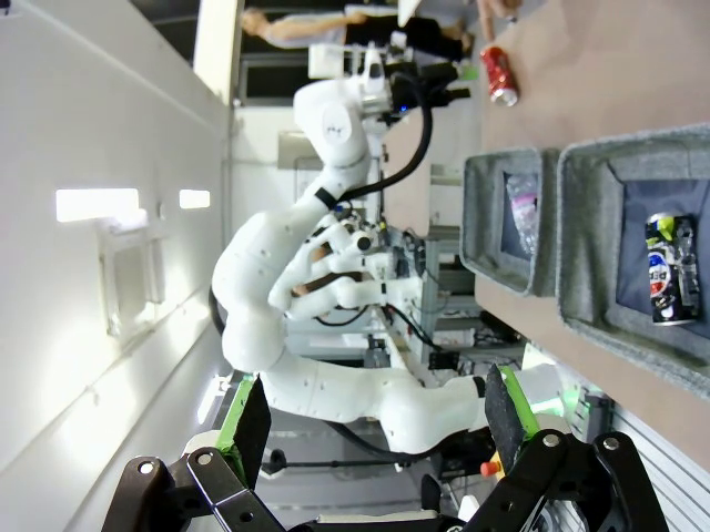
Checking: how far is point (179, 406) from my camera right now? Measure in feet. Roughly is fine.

approx. 12 feet

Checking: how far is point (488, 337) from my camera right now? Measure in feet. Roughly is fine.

approx. 7 feet

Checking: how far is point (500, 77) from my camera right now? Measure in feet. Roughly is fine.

approx. 2 feet

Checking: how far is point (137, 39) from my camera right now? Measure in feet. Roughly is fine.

approx. 8 feet

